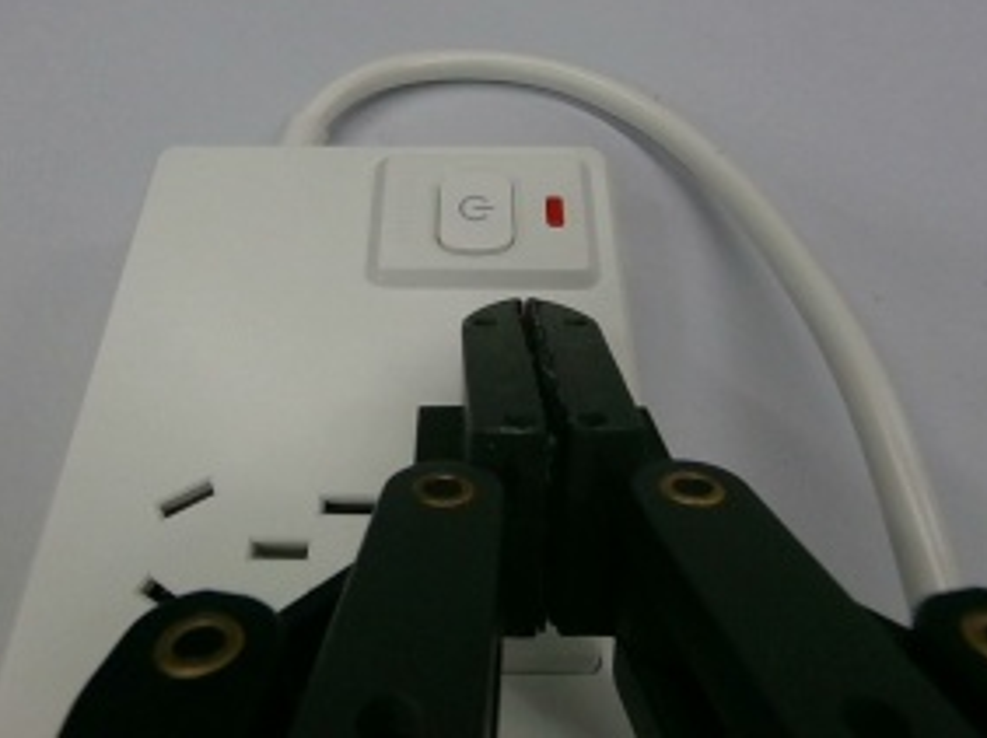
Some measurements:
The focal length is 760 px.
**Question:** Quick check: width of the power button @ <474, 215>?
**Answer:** about 0.013 metres

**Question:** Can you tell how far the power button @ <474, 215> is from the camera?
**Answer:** about 0.130 metres

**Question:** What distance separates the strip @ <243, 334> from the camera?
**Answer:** about 0.120 metres

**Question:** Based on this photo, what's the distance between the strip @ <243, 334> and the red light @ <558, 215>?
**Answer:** about 0.056 metres

